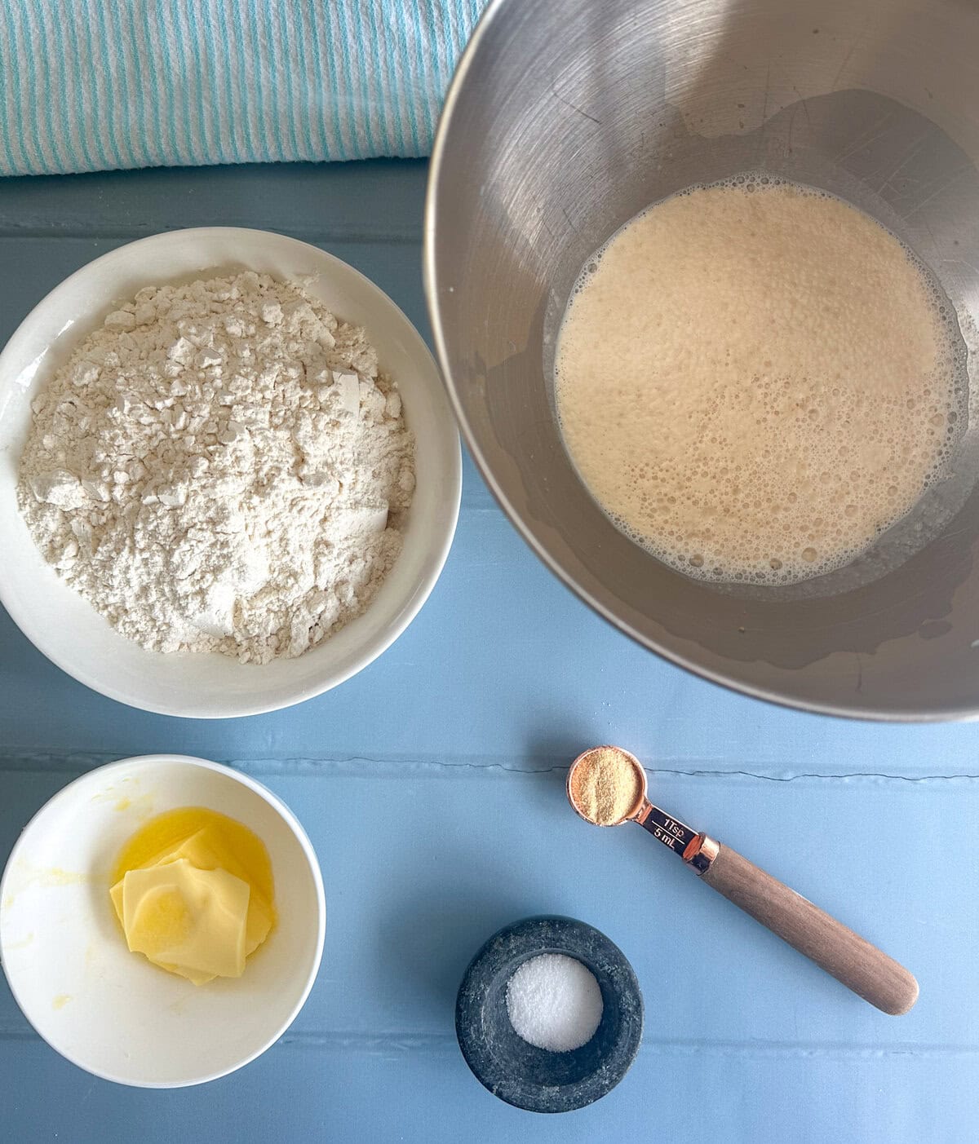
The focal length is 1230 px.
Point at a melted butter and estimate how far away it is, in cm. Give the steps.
Position in the image: (195, 894)
Endpoints: (165, 814), (227, 976)
Span in pixels = √((227 - 165)² + (976 - 814)²) = 173 px
Physical span ≈ 5.6 cm
Depth = focal length × physical span / span in pixels = 1230 × 5.6 / 173 = 39.8 cm
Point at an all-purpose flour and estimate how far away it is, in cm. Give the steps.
Position in the image: (221, 468)
Endpoints: (33, 423), (400, 513)
Span in pixels = √((400 - 33)² + (513 - 423)²) = 378 px
Physical span ≈ 11.6 cm
Depth = focal length × physical span / span in pixels = 1230 × 11.6 / 378 = 37.7 cm
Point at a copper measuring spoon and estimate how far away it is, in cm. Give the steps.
Position in the image: (760, 894)
Endpoints: (575, 761), (911, 1004)
Span in pixels = √((911 - 575)² + (1004 - 761)²) = 415 px
Physical span ≈ 13.8 cm
Depth = focal length × physical span / span in pixels = 1230 × 13.8 / 415 = 40.9 cm
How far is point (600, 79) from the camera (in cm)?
35.9
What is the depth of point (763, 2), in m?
0.361
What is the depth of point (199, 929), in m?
0.395
